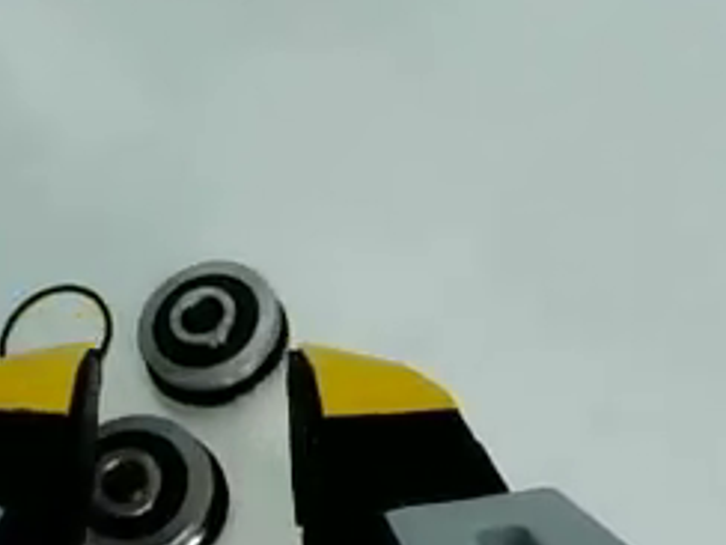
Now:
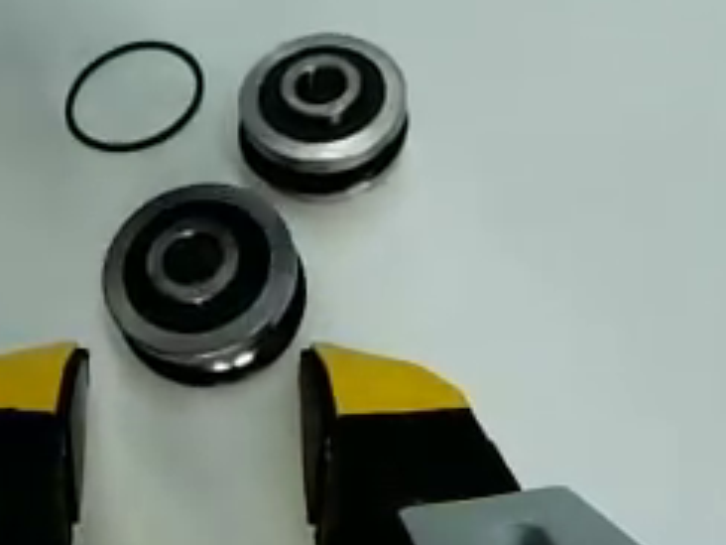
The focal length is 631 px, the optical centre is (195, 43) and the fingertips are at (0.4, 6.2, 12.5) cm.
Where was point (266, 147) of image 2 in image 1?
[170, 376]
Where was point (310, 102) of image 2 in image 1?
[197, 333]
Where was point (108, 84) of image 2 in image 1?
[31, 330]
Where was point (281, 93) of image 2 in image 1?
[171, 329]
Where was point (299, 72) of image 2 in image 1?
[182, 307]
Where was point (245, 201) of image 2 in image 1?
[161, 426]
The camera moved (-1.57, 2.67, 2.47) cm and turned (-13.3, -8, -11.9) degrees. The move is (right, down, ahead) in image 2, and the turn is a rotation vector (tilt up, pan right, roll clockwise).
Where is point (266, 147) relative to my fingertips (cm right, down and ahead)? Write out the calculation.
Match in image 1: (170, 376)
Lens distortion: too large to triangulate
Depth ≈ 14.6 cm
Right of the camera = (x − centre x) × depth / focal length = (266 − 195) × 14.6 / 631 = 1.6 cm
Down from the camera = (y − centre y) × depth / focal length = (147 − 43) × 14.6 / 631 = 2.4 cm
Offset = (right, down, depth) − fingertips = (1.6, 2.4, 14.6) − (0.4, 6.2, 12.5) = (1.2, -3.8, 2.1) cm
Is that point where the fingertips would close? no
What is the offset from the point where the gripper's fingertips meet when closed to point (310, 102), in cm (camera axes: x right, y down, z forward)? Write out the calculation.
Match in image 1: (197, 333)
Lens distortion: too large to triangulate
Depth ≈ 14.8 cm
Right of the camera = (x − centre x) × depth / focal length = (310 − 195) × 14.8 / 631 = 2.7 cm
Down from the camera = (y − centre y) × depth / focal length = (102 − 43) × 14.8 / 631 = 1.4 cm
Offset = (right, down, depth) − fingertips = (2.7, 1.4, 14.8) − (0.4, 6.2, 12.5) = (2.3, -4.8, 2.3) cm
Is that point where the fingertips would close? no
